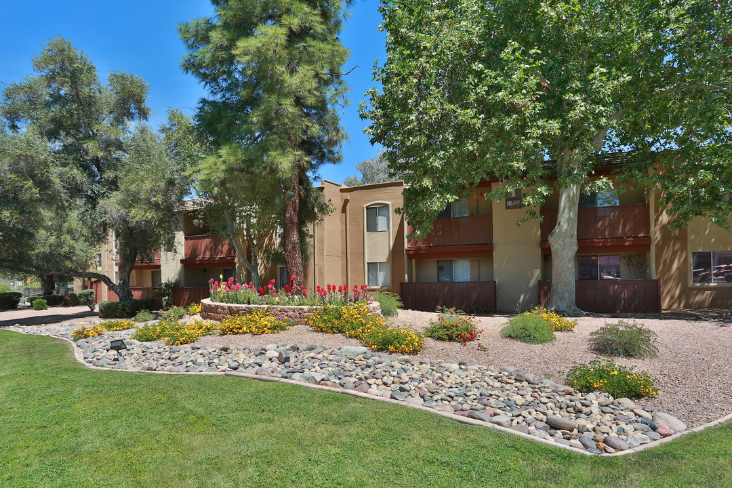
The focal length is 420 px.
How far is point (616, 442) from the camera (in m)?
5.21
